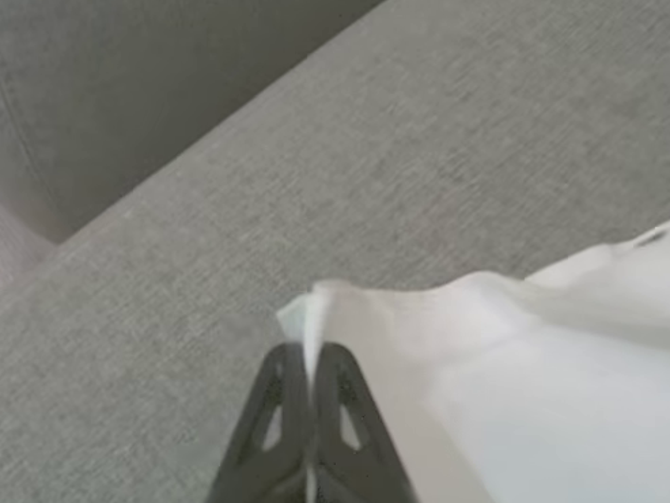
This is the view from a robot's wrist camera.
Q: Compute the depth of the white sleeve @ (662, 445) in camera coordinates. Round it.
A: 12 centimetres
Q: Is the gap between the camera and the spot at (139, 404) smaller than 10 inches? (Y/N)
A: Y
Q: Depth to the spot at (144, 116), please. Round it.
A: 31 centimetres
